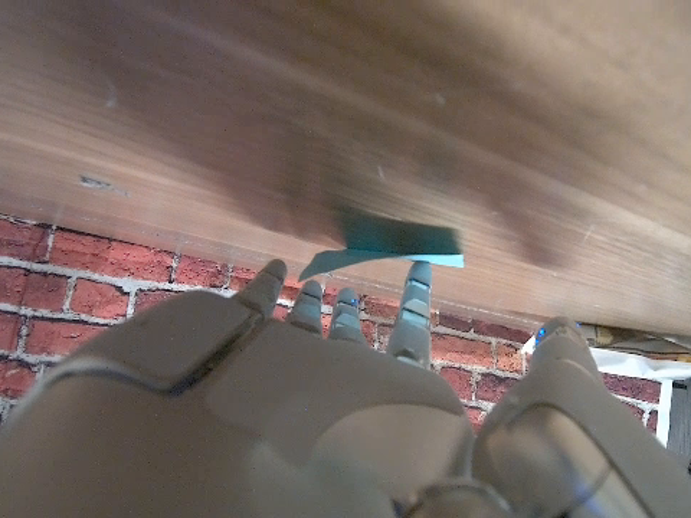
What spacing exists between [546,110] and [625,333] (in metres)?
0.387

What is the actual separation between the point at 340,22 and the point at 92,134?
108 millimetres

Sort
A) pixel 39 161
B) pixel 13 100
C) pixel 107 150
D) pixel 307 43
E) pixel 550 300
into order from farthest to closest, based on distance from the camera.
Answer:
1. pixel 550 300
2. pixel 39 161
3. pixel 107 150
4. pixel 13 100
5. pixel 307 43

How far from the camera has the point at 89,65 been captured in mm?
76

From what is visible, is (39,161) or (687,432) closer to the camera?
(39,161)

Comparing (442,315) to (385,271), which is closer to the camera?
(385,271)

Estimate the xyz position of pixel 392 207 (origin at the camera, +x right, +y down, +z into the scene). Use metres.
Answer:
(0.018, -0.017, 0.115)

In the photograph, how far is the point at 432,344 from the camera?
27.91 inches

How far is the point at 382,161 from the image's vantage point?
8.4cm

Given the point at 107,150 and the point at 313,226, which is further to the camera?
the point at 313,226

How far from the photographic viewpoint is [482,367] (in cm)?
71.4

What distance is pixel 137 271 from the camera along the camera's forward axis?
0.640 metres

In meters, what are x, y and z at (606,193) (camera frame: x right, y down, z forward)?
(0.062, -0.015, 0.070)

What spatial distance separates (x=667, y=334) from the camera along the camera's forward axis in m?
0.275

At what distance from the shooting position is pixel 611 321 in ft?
0.904

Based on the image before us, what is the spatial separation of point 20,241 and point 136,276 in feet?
0.611

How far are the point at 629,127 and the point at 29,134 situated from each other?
0.604 ft

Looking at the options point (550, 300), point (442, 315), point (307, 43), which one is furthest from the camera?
point (442, 315)

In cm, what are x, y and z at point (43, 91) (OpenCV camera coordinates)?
(-7.7, -4.0, 9.5)

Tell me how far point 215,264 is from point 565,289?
2.076 ft

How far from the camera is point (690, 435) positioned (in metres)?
1.312

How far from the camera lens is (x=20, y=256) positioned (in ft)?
2.052

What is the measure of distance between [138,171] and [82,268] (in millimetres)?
611
